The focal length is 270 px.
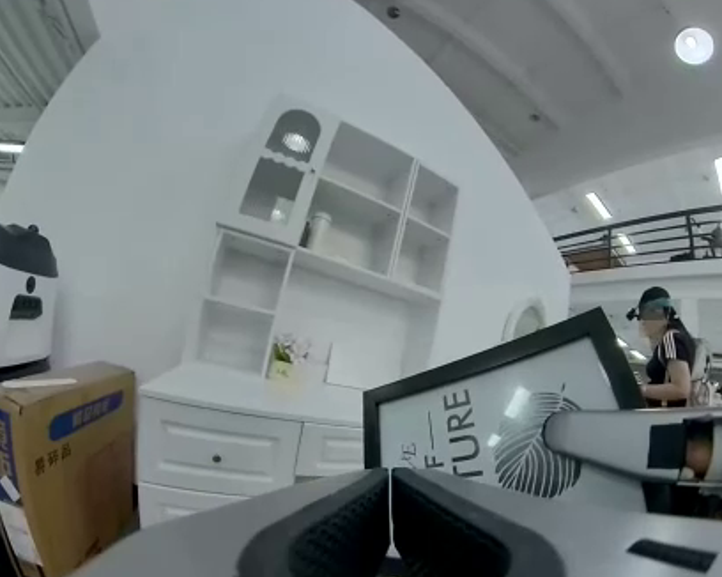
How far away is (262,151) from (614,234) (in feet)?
15.654

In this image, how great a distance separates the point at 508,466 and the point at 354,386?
1147 millimetres

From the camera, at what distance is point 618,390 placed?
0.104m

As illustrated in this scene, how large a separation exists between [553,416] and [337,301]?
1192mm

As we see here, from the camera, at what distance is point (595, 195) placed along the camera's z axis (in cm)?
354.9

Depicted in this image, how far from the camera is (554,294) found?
1.953 m

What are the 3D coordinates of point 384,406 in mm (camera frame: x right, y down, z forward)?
(20, 101, 213)

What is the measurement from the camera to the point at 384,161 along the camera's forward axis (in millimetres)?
1314

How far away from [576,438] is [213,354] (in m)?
1.212

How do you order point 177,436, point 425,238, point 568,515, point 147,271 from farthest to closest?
1. point 425,238
2. point 147,271
3. point 177,436
4. point 568,515

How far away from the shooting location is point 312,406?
2.288ft

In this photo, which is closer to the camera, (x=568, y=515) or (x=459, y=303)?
(x=568, y=515)

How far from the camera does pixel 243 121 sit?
123.3cm

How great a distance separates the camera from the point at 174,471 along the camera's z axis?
18.33 inches

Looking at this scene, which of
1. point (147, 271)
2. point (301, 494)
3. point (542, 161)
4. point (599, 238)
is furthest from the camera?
point (542, 161)

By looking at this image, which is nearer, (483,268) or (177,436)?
(177,436)

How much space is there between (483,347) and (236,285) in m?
1.445

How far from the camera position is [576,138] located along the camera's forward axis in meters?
3.487

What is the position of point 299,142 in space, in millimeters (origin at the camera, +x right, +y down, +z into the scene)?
(-250, -597, 1054)

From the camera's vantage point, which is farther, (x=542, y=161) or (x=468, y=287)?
(x=542, y=161)

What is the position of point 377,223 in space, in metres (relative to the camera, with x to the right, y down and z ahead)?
(0.081, -0.323, 1.340)

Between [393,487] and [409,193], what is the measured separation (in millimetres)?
1270

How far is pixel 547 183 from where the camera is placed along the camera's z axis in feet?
12.826
